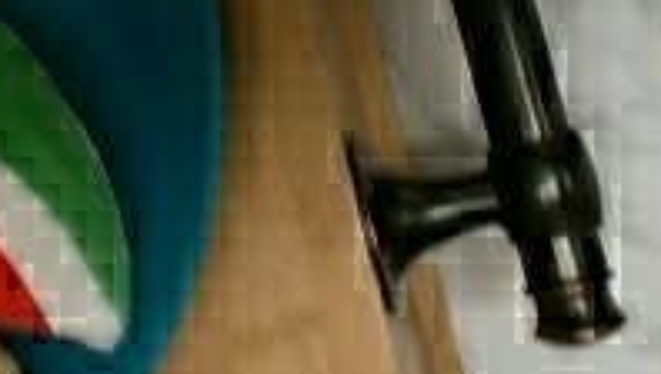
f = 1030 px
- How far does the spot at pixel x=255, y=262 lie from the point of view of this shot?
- about 24.9 centimeters
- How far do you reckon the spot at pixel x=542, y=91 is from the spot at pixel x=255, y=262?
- about 9.0 centimeters
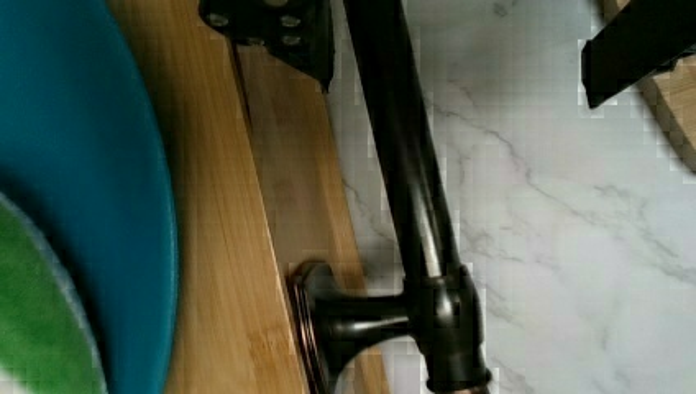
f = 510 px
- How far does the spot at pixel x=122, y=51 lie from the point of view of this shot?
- about 13.6 centimeters
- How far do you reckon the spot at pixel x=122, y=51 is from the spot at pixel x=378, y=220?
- about 17.2 centimeters
